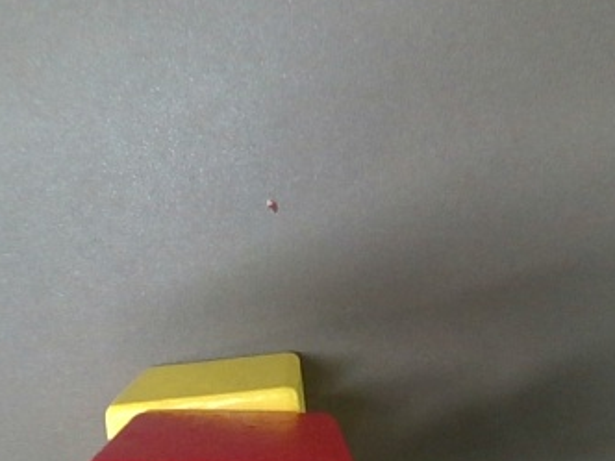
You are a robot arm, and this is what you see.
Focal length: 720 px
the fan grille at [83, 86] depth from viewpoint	not visible
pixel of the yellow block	[206, 389]
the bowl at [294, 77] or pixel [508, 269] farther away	bowl not found
